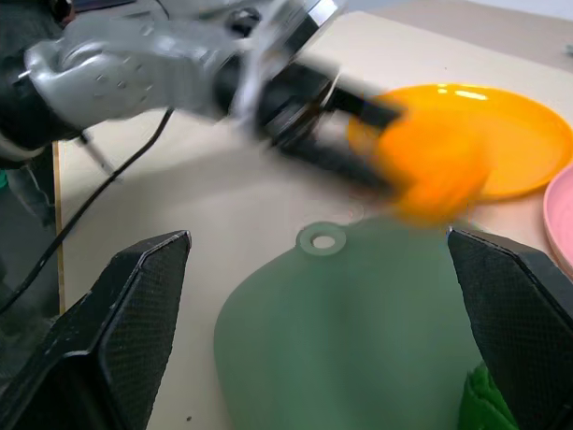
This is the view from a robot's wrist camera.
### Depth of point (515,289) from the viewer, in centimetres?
7.2 cm

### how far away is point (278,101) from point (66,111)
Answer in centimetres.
13.1 cm

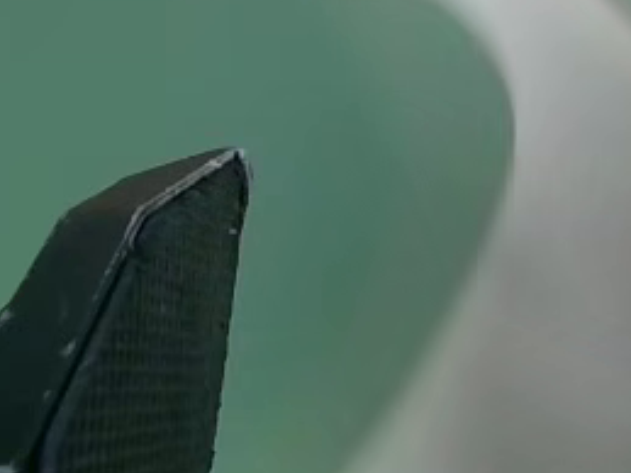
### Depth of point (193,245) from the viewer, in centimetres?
8.9 cm

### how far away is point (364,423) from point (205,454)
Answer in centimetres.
8.7 cm

